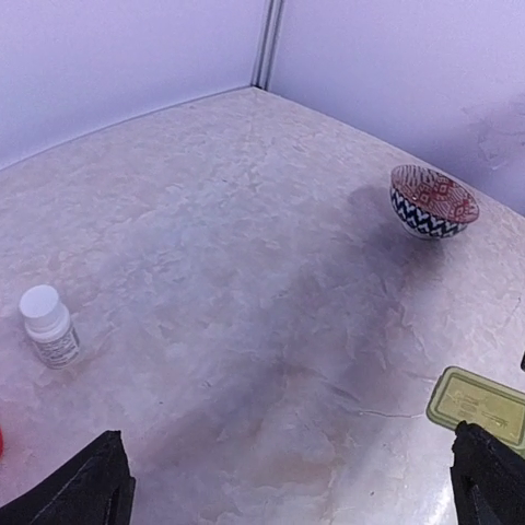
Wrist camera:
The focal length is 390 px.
Would a sideways shift to the camera's left take the gripper toward or away from the small white bottle located at (49, 327)? -> Toward.
To get farther from the small white bottle located at (49, 327), which way should the gripper slide sideways in the camera's view, right or left? -> Right.
